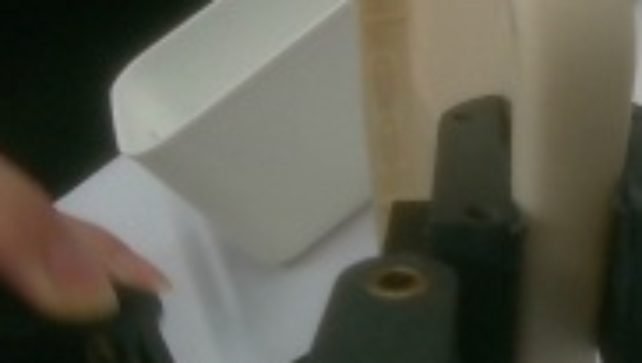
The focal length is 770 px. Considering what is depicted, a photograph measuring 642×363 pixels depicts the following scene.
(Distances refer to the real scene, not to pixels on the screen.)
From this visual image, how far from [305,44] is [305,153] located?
51mm

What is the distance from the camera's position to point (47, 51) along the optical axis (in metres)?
0.740

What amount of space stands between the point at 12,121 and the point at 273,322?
0.482 metres

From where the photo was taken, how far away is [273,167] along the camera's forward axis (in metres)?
0.342

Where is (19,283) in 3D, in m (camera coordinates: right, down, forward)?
(-0.050, 0.017, 0.144)

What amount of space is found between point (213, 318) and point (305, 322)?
0.189 feet

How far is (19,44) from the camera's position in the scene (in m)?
0.727

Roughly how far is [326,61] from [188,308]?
0.496ft

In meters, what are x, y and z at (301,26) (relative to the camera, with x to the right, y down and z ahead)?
(-0.009, -0.082, 0.407)

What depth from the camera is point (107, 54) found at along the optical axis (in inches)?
29.98

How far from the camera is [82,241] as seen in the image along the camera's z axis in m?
0.152

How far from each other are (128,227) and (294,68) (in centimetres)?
20.9

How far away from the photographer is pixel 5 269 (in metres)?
0.143

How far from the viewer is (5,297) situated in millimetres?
146

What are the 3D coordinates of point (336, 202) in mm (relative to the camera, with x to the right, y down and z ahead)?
(9, 9, 362)

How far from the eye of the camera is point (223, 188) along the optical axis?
34.1 centimetres

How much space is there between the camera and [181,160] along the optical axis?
329 millimetres
